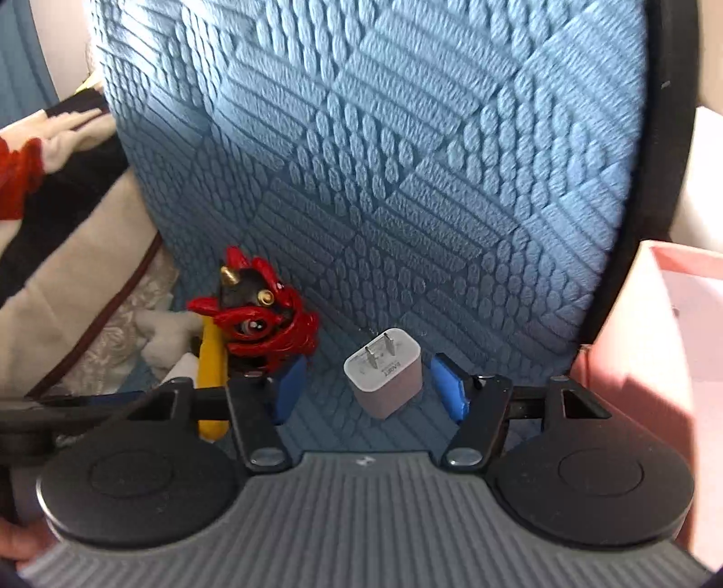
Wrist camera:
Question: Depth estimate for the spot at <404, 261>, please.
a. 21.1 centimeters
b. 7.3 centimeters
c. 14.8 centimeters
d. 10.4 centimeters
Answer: a. 21.1 centimeters

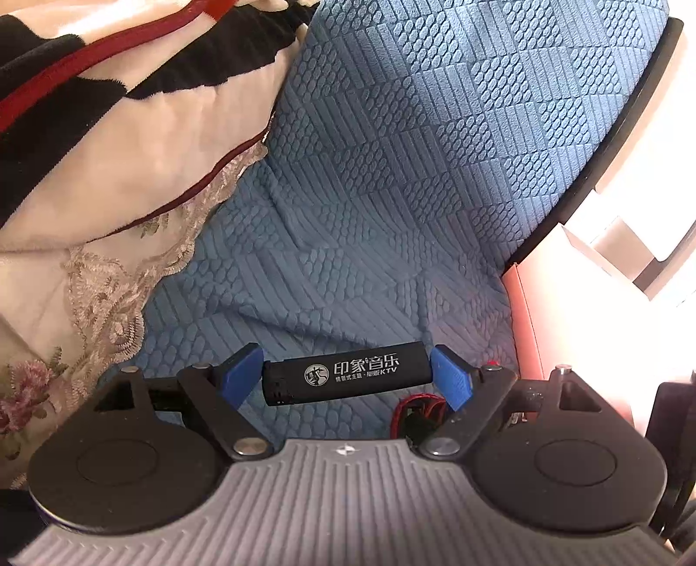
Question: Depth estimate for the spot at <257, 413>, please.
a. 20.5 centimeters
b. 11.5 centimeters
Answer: a. 20.5 centimeters

